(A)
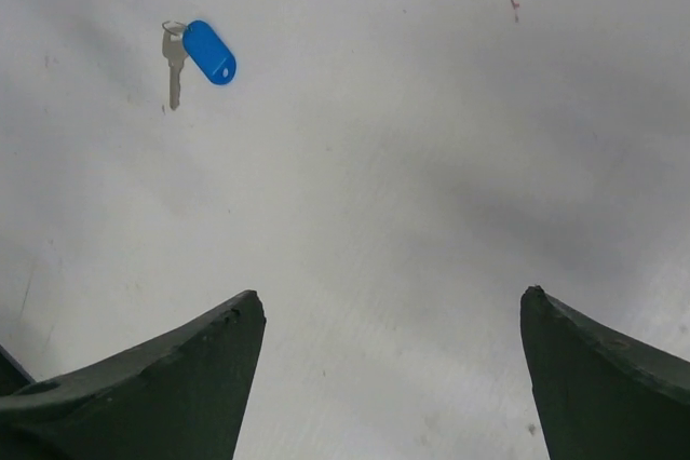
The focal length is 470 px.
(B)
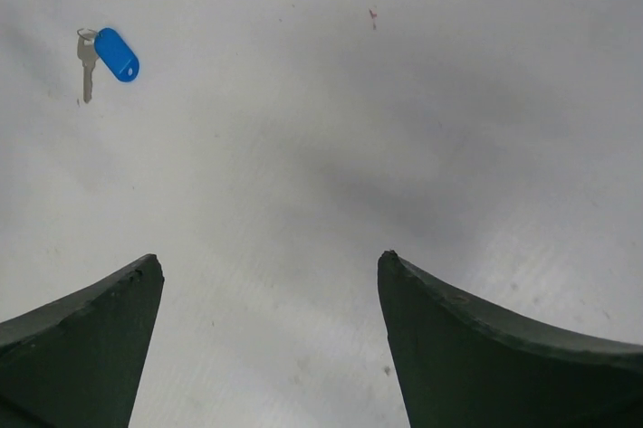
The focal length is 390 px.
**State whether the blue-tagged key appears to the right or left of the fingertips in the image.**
left

